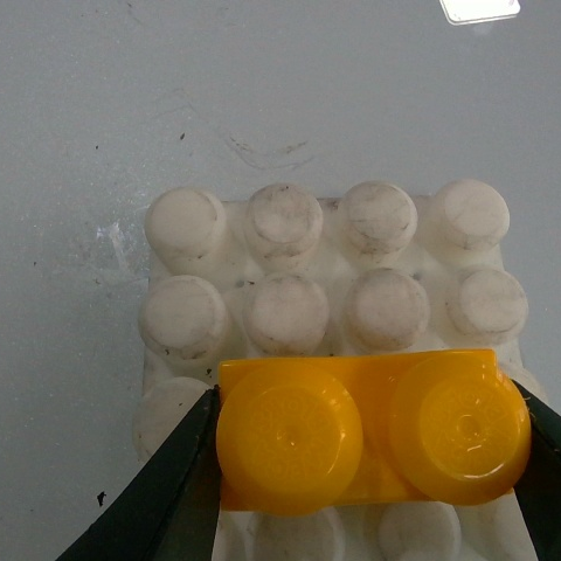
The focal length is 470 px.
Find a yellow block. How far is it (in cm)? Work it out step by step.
Location: (317, 431)
Opposite edges: (218, 439), (529, 425)
Apparent size = √((529 − 218)² + (439 − 425)²) = 311 px
Real size ≈ 5.4 cm
Distance = focal length × real size ÷ apparent size = 470 × 5.4 ÷ 311 = 8.2 cm
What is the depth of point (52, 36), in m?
0.22
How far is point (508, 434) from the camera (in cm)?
7.8
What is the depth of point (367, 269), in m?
0.13
